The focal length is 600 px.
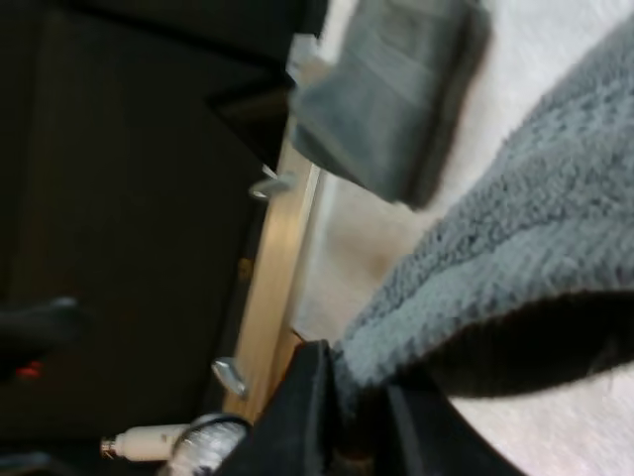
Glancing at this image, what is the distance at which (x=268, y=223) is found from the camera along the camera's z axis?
2.082ft

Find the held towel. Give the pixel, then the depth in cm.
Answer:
(396, 88), 41.6 cm

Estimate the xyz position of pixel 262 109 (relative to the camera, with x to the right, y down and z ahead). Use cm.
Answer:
(-9.6, -21.2, 93.0)

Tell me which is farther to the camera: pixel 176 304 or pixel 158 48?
pixel 176 304

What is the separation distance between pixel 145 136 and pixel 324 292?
2.187 feet

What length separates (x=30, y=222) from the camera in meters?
1.06

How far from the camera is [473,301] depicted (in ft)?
0.30

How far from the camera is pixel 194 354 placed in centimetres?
129.8

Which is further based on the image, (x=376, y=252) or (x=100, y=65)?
(x=100, y=65)

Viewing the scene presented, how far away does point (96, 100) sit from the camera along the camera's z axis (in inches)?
40.78

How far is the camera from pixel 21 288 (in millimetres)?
1090

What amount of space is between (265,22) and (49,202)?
50.7 centimetres

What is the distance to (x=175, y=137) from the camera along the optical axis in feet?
3.66

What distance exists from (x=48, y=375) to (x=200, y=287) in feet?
1.08

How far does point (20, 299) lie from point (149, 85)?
1.472 feet

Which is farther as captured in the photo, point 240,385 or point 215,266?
point 215,266

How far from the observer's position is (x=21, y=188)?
40.64 inches

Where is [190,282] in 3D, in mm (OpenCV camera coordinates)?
(-272, 71, 1231)
